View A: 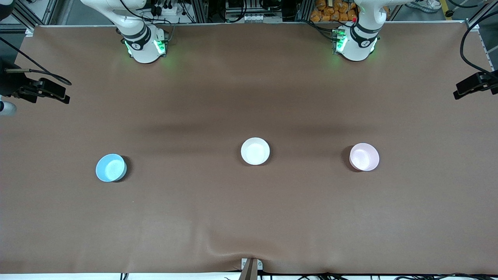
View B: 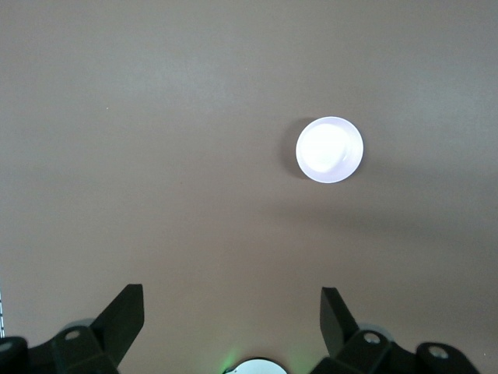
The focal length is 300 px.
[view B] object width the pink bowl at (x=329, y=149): 4.8 inches.
